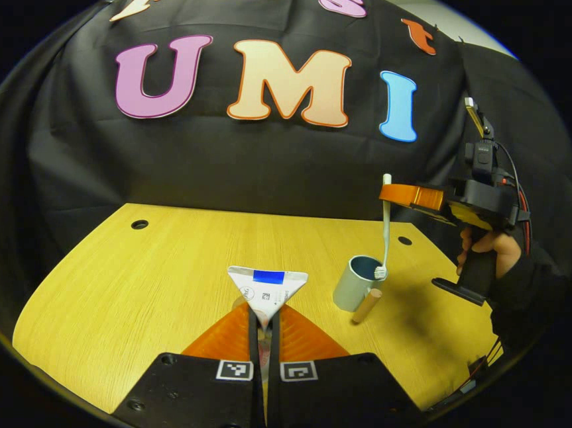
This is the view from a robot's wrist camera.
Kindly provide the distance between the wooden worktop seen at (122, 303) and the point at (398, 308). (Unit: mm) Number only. 566
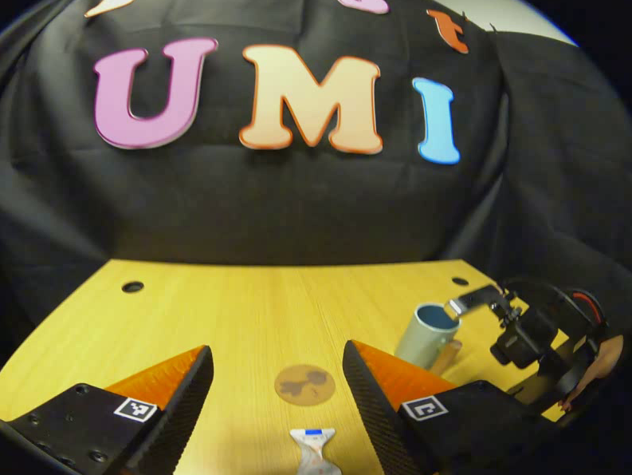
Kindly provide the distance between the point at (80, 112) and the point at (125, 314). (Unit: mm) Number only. 562
